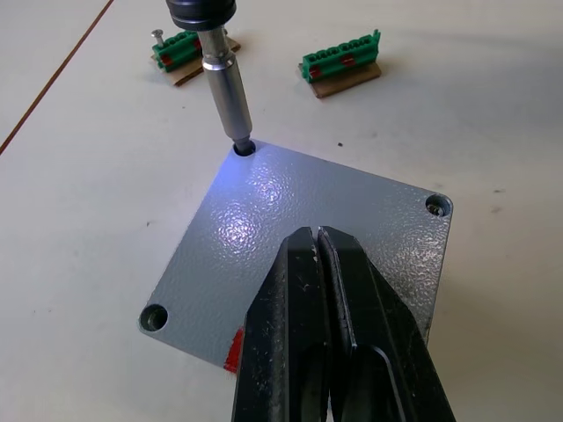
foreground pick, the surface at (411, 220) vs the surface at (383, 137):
the surface at (411, 220)
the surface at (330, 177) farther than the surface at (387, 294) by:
5 centimeters
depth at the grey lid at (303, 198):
12 centimeters
